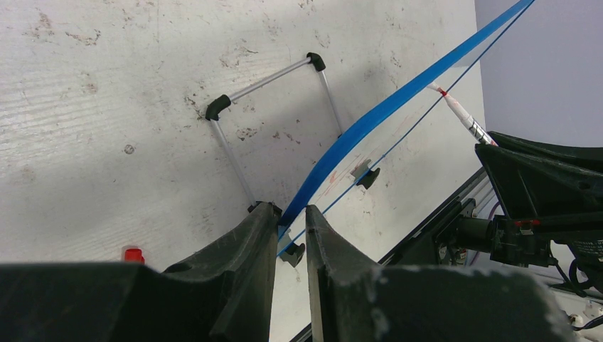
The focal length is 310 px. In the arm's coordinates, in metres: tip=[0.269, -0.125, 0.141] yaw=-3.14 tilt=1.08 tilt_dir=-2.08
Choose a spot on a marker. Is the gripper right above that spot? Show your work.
Marker: at (482, 137)
Going straight down, the gripper lands at: (182, 193)
Offset right in the picture ≈ 0.218 m
Offset up in the picture ≈ 0.052 m
Picture right, in the arm's axes = (cos(yaw), sin(yaw)) = (cos(-3.14), sin(-3.14)) = (-1.000, -0.002)
Picture up, in the arm's axes = (-sin(yaw), cos(yaw)) = (0.002, -1.000)
Move = offset right * picture right + offset up * picture up = 0.218 * (-1.000, -0.002) + 0.052 * (0.002, -1.000) = (-0.218, -0.052) m
New position = tip + move = (0.269, -0.125) + (-0.218, -0.052) = (0.051, -0.177) m
Distance to move = sqrt((-0.218)^2 + (-0.052)^2) = 0.224 m
Lined up (within 0.02 m)? 0.224 >= 0.02, so no
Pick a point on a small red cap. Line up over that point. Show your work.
Small red cap: at (132, 254)
Going straight down, the gripper lands at: (182, 193)
Offset right in the picture ≈ -0.037 m
Offset up in the picture ≈ -0.043 m
Picture right, in the arm's axes = (cos(yaw), sin(yaw)) = (cos(-3.14), sin(-3.14)) = (-1.000, -0.002)
Picture up, in the arm's axes = (-sin(yaw), cos(yaw)) = (0.002, -1.000)
Move = offset right * picture right + offset up * picture up = -0.037 * (-1.000, -0.002) + (-0.043) * (0.002, -1.000) = (0.037, 0.043) m
New position = tip + move = (0.269, -0.125) + (0.037, 0.043) = (0.306, -0.082) m
Distance to move = sqrt(0.037^2 + 0.043^2) = 0.057 m
Lined up before the move (within 0.02 m)? 0.057 >= 0.02, so no
